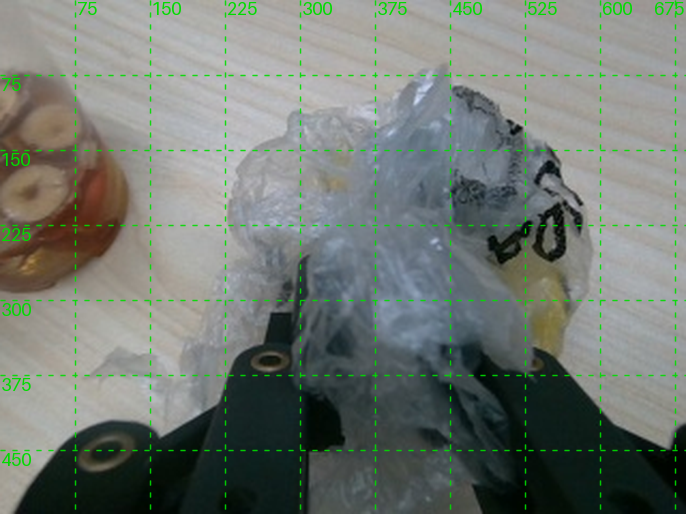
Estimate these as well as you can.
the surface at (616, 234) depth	0.13 meters
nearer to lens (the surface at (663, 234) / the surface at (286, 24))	the surface at (663, 234)
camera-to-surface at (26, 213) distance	0.10 meters
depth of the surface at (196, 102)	0.14 meters
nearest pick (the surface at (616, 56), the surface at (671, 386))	the surface at (671, 386)
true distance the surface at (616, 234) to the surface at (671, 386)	0.04 meters
